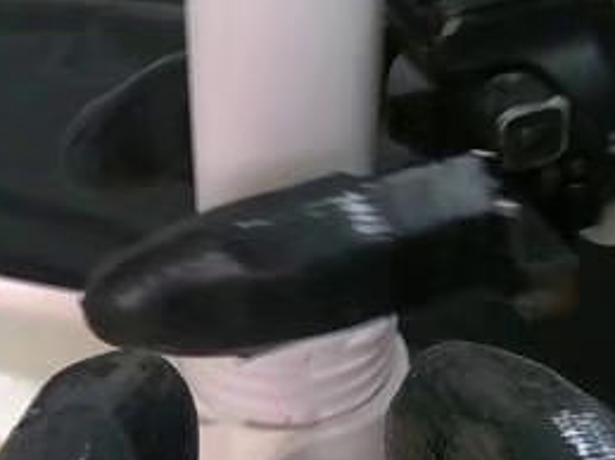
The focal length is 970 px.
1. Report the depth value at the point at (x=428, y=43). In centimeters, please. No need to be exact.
20 centimeters
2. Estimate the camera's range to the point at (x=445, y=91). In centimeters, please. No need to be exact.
20 centimeters
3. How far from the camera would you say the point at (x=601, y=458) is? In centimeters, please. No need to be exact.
7 centimeters
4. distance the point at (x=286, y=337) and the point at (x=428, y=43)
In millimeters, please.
65 millimeters
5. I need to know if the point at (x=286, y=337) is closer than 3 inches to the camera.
No
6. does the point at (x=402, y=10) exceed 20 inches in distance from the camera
No
